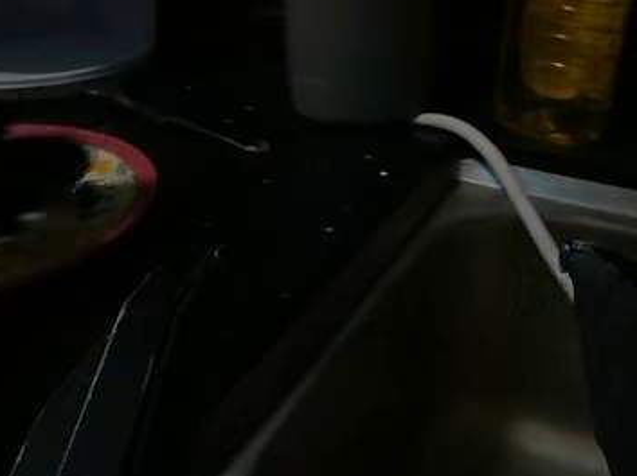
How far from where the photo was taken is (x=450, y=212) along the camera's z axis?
0.46m

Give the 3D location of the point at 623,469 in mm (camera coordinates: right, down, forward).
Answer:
(37, 28, 89)

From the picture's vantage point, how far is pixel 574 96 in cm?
48.2

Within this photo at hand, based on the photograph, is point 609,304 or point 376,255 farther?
point 376,255

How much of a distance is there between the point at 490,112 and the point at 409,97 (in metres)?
0.07

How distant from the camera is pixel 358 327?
0.37 meters

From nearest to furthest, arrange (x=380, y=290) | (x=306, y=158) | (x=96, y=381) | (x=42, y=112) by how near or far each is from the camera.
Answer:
(x=96, y=381) → (x=380, y=290) → (x=306, y=158) → (x=42, y=112)

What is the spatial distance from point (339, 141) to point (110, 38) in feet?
0.80

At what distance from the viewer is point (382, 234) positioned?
408mm

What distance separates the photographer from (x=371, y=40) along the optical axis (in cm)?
47.5

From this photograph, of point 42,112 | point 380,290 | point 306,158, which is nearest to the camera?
point 380,290

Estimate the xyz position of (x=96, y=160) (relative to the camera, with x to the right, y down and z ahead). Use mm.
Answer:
(-127, -45, 412)

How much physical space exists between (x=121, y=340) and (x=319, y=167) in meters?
0.38

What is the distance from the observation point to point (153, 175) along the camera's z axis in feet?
1.30

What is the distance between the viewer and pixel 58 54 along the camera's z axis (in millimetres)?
575

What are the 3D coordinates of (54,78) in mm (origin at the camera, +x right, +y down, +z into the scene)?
(-209, -128, 564)

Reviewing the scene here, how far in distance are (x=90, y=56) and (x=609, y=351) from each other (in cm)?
56.7

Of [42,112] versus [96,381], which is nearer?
[96,381]

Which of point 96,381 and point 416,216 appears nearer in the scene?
point 96,381

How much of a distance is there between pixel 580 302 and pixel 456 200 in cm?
38.0

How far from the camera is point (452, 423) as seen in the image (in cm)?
50.2

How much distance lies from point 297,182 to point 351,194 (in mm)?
35

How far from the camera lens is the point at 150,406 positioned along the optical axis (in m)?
0.08
